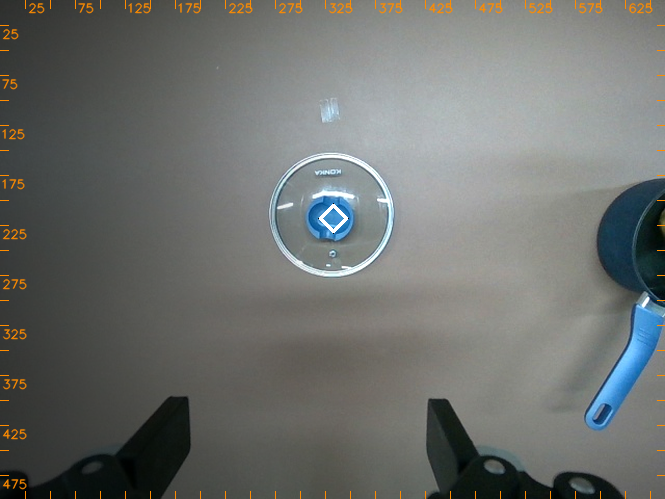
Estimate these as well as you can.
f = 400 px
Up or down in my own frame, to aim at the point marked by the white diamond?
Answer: Needs to go up.
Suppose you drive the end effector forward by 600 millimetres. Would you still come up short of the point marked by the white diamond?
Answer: no
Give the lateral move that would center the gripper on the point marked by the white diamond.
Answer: 6 millimetres to the right to line up with the point marked by the white diamond.
